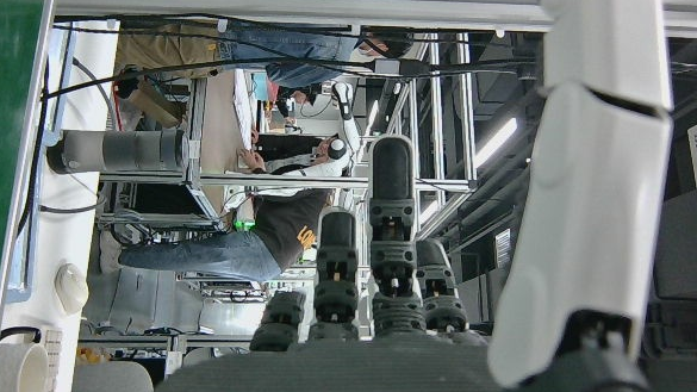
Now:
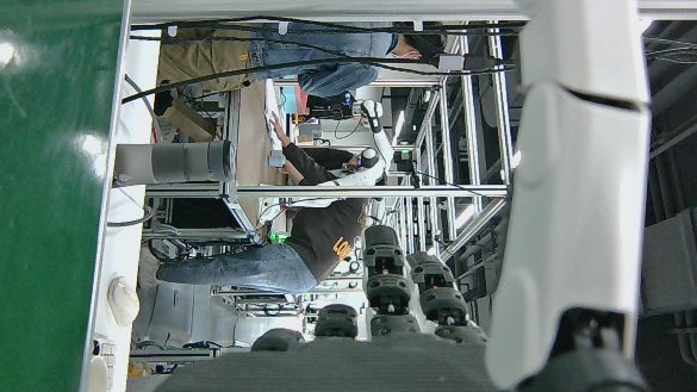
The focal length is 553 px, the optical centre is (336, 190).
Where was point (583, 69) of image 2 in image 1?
moved
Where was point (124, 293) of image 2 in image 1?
[72, 280]
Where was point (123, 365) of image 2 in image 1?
[70, 352]
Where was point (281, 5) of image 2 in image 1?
[221, 3]
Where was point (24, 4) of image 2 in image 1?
out of view
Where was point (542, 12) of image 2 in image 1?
moved
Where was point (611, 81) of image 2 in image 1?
moved
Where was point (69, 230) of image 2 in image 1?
out of view
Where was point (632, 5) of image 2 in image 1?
moved
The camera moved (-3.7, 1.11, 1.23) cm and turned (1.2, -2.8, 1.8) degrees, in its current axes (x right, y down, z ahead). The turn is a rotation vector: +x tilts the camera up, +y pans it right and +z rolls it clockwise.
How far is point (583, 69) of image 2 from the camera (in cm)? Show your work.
Match in image 1: it moved, so can't triangulate
Depth by eye: about 9.5 cm
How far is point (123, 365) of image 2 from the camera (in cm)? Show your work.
Match in image 1: (70, 352)
Lens distortion: small
With the camera's turn undone = (70, 352) rotated by (-1.2, 2.8, -1.8) degrees = (106, 369)
Parallax in x = 106 - 123 = -17 px
Pixels from centre = 106 - 336 = -230 px
Depth = (focal length * move right - pixels from centre * move ahead) / parallax = (553 * (-3.7) - (-230) * 1.23) / (-17) = (-2046.1 - (-282.9)) / (-17) = -1763.2 / (-17) = 103.7 cm
